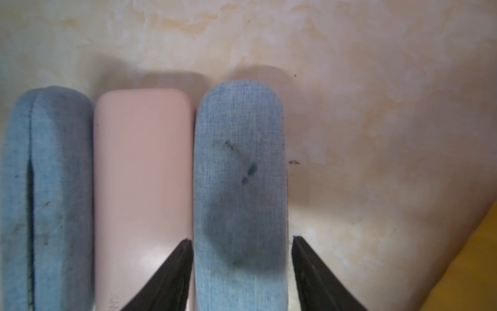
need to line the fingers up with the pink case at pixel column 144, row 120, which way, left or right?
left
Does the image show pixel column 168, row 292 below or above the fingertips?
below
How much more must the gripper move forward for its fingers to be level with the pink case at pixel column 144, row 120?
2.0in
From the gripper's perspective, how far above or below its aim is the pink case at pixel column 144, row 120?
up: 2.1in
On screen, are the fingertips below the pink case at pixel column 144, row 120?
yes
